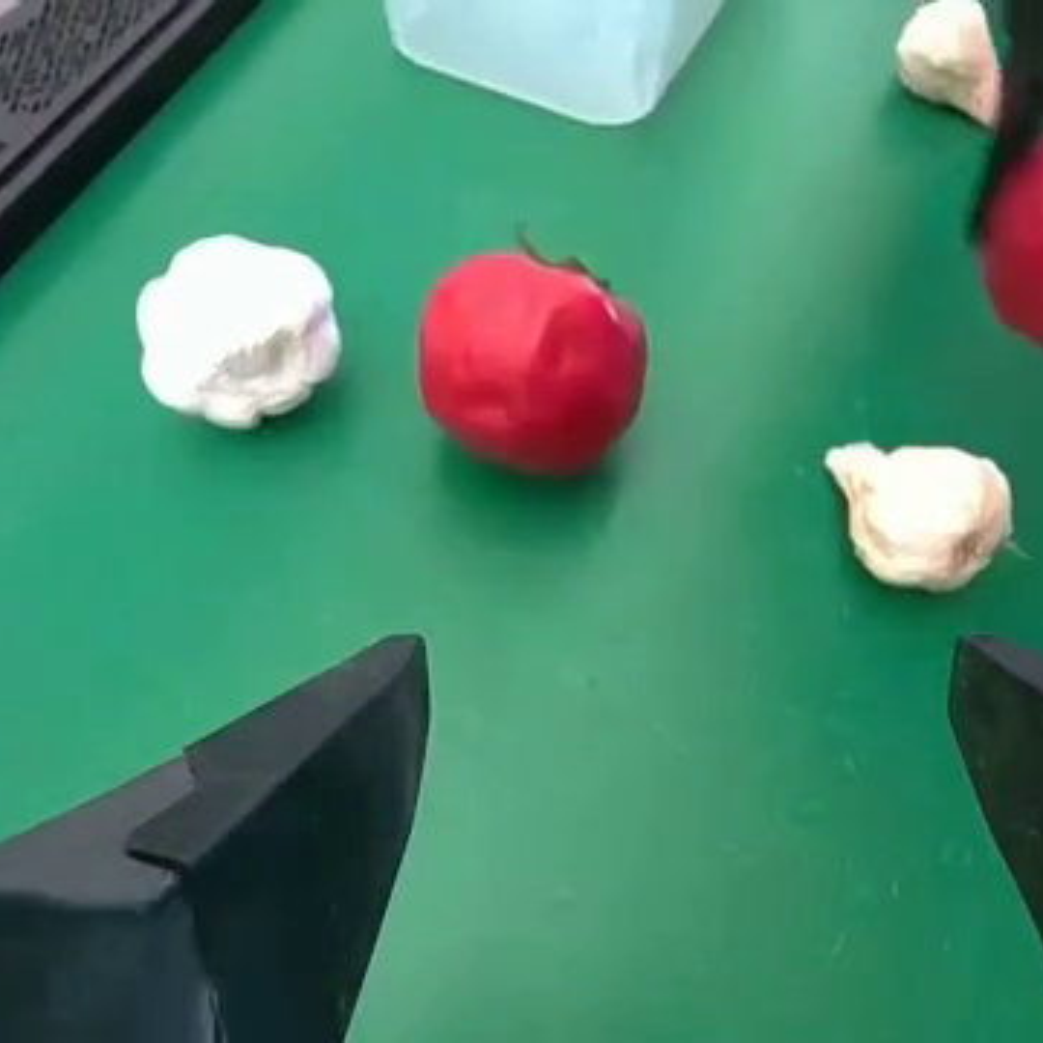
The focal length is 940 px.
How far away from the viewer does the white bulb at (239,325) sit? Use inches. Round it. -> I'd say 11 in.
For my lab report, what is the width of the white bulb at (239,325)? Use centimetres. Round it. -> Probably around 6 cm.
